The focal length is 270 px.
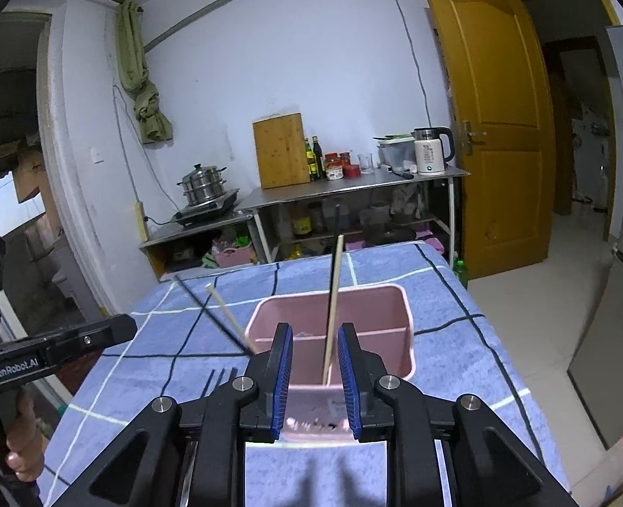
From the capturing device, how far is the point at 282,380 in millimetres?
82

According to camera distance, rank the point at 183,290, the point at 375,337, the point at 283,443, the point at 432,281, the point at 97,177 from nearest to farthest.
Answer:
1. the point at 375,337
2. the point at 283,443
3. the point at 432,281
4. the point at 183,290
5. the point at 97,177

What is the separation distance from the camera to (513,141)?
1130mm

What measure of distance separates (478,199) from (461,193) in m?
0.112

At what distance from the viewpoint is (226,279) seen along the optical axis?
2.106 feet

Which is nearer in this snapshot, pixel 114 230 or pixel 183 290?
pixel 183 290

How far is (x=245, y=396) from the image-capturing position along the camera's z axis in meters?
0.069

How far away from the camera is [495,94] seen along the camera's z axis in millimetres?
1027

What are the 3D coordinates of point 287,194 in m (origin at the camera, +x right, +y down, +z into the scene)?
(-0.123, -0.303, 1.360)

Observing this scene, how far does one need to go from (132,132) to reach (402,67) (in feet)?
5.699

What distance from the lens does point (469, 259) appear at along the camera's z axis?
4.722ft

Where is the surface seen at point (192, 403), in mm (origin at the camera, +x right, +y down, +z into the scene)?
(-38, 47, 69)

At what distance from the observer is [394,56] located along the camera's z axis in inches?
50.75

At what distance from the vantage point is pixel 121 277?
3.866 ft

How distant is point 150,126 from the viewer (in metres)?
1.393

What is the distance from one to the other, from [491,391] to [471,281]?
4.926ft

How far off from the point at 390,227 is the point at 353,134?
2.026 ft

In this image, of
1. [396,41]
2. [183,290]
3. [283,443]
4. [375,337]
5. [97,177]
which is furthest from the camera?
[396,41]

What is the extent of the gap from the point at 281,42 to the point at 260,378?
1.834 meters

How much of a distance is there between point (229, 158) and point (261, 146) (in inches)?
9.50

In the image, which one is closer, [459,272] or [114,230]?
[114,230]

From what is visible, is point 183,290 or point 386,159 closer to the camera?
point 183,290

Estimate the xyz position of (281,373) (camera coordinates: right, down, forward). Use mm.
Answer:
(-10, 41, 85)
